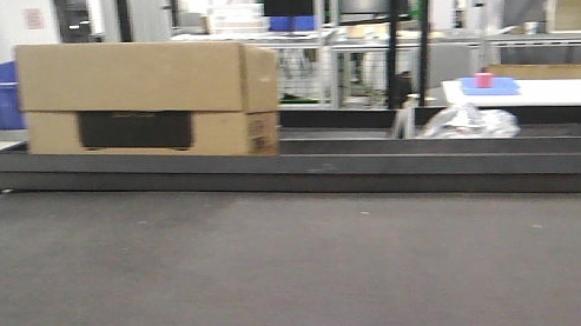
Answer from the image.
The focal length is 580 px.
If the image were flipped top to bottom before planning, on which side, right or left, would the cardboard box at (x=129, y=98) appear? left
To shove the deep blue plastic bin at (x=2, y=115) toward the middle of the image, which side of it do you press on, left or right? left
